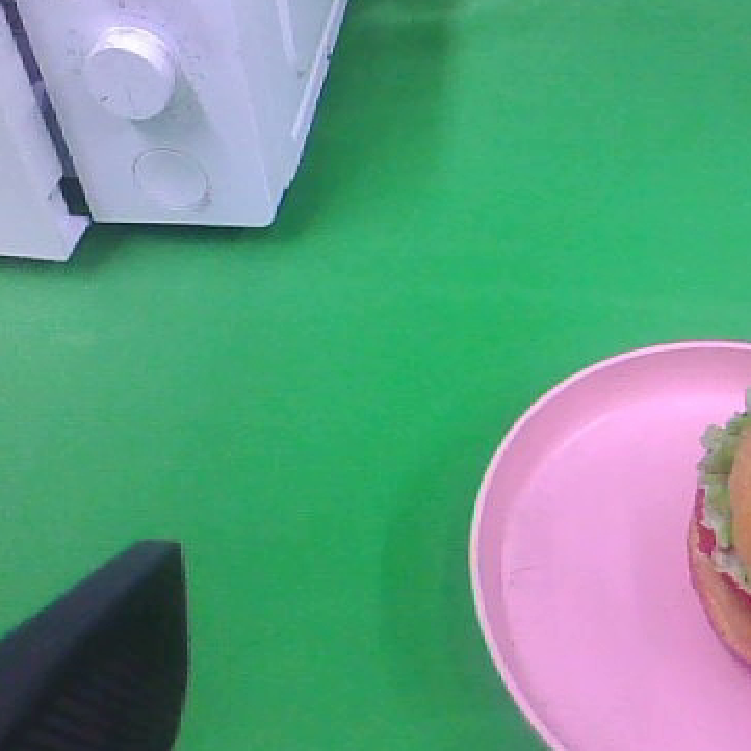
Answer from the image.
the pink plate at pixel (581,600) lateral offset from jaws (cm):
right 3.6
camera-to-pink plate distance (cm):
38.8
